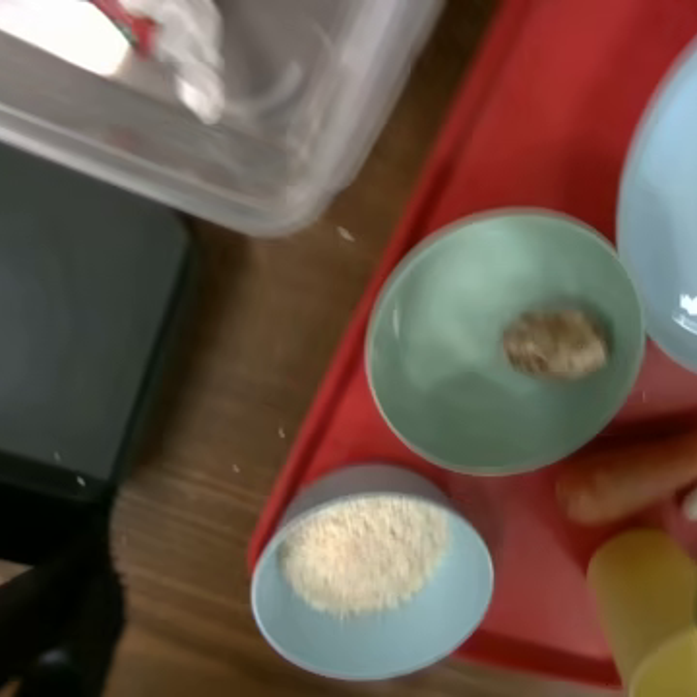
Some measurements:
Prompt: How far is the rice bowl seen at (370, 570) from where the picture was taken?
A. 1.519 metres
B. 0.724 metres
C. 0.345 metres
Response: C. 0.345 metres

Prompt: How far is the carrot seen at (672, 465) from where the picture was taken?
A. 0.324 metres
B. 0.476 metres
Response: A. 0.324 metres

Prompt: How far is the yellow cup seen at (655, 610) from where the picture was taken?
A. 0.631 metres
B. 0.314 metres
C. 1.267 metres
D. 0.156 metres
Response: B. 0.314 metres

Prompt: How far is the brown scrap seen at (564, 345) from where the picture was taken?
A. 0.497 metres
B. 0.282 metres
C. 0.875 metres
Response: B. 0.282 metres

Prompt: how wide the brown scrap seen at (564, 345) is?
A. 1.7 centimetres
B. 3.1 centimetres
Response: B. 3.1 centimetres

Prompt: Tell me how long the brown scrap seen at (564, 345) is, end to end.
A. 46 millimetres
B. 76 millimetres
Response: A. 46 millimetres

